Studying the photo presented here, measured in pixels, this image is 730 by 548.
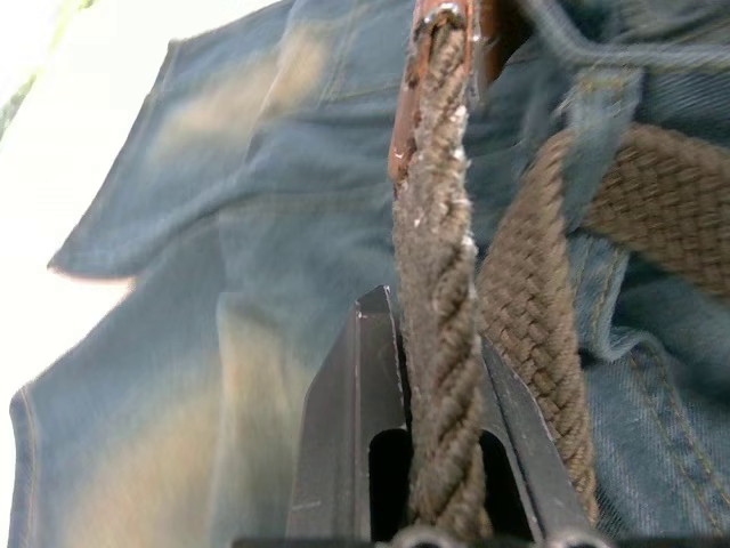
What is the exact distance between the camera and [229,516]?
0.566 feet

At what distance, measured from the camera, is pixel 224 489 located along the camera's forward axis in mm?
180

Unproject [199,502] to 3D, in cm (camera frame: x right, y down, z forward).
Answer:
(-6.5, 9.3, 18.3)

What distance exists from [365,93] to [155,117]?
0.697 ft

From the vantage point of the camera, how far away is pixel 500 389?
0.232ft

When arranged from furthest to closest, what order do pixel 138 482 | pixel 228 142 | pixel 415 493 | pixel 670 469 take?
pixel 228 142, pixel 138 482, pixel 670 469, pixel 415 493

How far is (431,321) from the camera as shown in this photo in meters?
0.061

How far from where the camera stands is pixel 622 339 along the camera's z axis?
14.3 cm

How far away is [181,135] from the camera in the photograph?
34.4cm

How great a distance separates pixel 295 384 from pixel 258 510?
0.049 m

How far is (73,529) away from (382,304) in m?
0.213

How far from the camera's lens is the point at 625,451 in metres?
0.127

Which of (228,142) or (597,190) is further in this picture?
(228,142)

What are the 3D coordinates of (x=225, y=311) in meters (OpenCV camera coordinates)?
(-0.067, 0.018, 0.225)

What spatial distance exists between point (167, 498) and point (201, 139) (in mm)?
240

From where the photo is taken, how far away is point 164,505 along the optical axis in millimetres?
190

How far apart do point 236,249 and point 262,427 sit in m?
0.098

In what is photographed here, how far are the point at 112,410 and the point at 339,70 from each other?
0.239 meters

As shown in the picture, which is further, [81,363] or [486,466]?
[81,363]

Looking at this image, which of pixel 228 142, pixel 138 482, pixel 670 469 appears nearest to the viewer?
pixel 670 469

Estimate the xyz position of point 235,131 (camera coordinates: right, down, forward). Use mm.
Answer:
(-86, -99, 312)

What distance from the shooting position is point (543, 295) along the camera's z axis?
4.51 inches

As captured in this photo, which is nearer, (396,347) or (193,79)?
(396,347)
